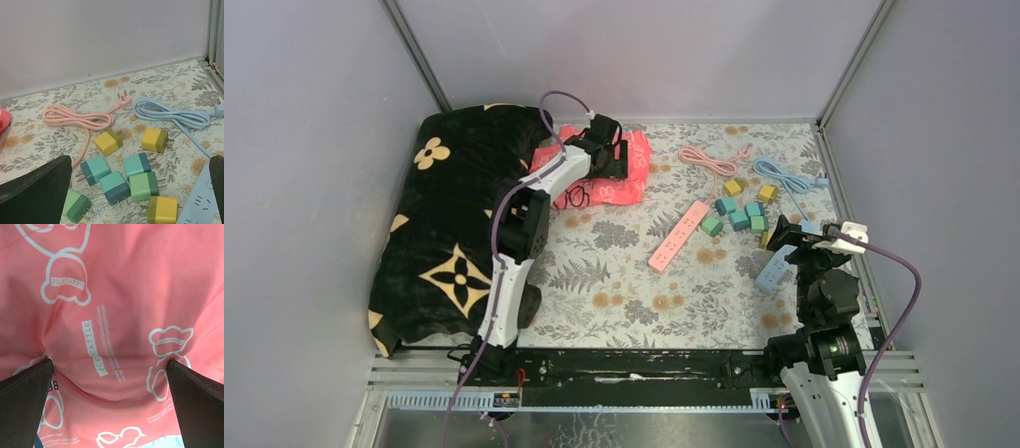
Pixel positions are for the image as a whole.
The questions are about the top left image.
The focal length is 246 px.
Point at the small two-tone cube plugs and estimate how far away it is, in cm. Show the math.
Pixel: (114, 187)
Opposite edges: (108, 174), (121, 200)
Span in pixels = sqrt((121 - 108)**2 + (200 - 174)**2) = 29 px
True span ~ 4.8 cm
Distance = focal length * true span / span in pixels = 246 * 4.8 / 29 = 40.7 cm
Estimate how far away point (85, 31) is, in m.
0.62
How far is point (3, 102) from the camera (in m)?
0.68
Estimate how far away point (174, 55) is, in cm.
71.4
